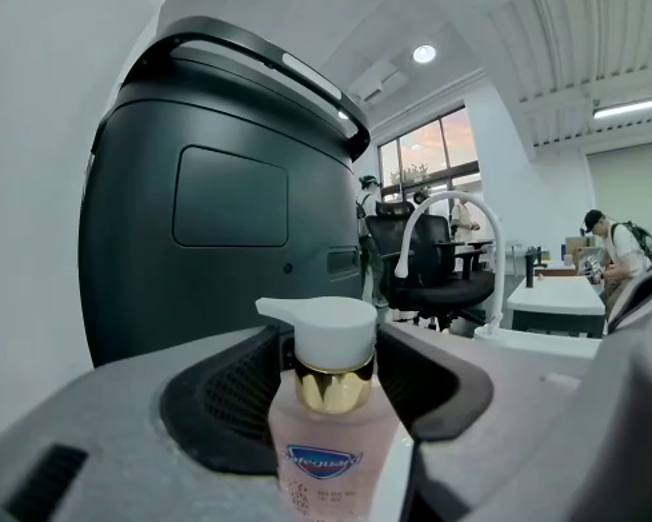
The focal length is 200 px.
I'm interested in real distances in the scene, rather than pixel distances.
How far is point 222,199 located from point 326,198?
7.56 inches

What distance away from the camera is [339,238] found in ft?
1.29

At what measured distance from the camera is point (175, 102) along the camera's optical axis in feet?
0.56

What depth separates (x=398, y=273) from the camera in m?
0.44

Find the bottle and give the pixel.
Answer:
[327,430]

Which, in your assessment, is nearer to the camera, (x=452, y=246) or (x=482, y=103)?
(x=452, y=246)

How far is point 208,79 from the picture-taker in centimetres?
18.7

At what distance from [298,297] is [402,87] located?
256.33 inches

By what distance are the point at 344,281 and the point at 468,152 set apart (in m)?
5.86

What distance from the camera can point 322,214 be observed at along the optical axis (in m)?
0.35

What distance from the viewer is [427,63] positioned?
10.105 ft

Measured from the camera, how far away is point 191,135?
0.19 m

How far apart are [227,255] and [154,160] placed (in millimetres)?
144

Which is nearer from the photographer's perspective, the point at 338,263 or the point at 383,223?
the point at 338,263

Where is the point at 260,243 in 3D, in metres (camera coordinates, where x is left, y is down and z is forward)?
(0.089, -0.022, 0.267)

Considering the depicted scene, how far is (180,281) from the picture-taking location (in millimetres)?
204

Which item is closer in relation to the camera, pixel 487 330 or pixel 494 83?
pixel 487 330

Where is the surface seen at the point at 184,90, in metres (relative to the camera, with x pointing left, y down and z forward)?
(0.190, -0.215, 0.173)
